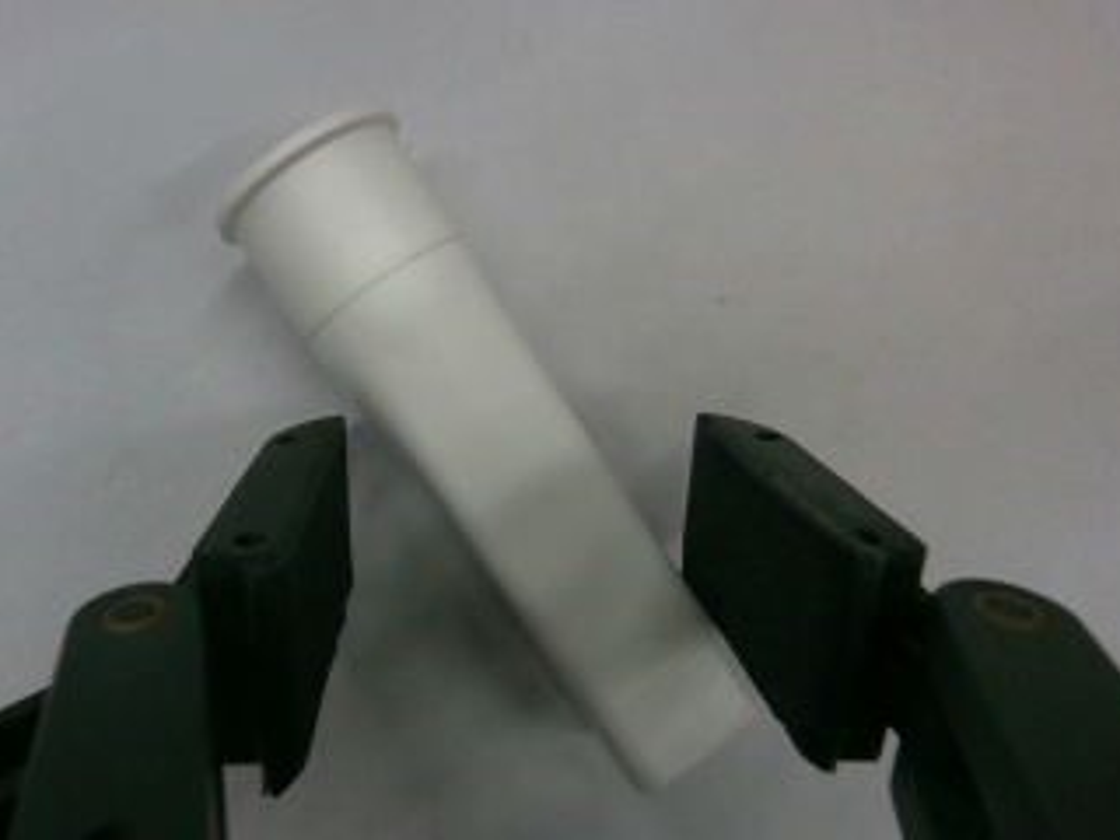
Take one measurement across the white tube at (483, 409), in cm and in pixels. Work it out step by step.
True span ≈ 8.7 cm
Edges: (283, 143), (727, 734)
Apparent span = √((727 - 283)² + (734 - 143)²) = 739 px
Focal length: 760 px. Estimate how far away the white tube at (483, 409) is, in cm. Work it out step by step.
Distance from the camera = focal length · true span / apparent span = 760 · 8.7 / 739 = 8.9 cm
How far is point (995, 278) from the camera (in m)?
0.120
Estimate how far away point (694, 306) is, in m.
0.114
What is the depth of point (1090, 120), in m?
0.123
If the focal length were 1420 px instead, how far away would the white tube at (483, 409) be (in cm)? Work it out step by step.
Distance from the camera = focal length · true span / apparent span = 1420 · 8.7 / 739 = 16.7 cm
